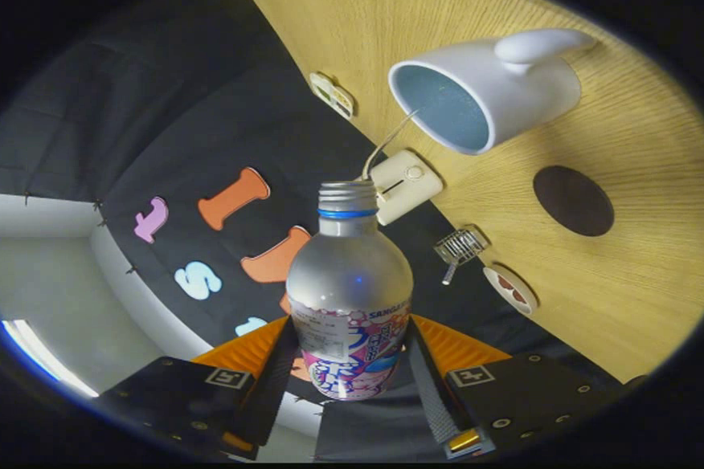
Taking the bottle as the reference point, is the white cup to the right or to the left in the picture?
right
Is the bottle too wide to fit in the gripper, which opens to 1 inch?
yep
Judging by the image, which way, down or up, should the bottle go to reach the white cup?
up
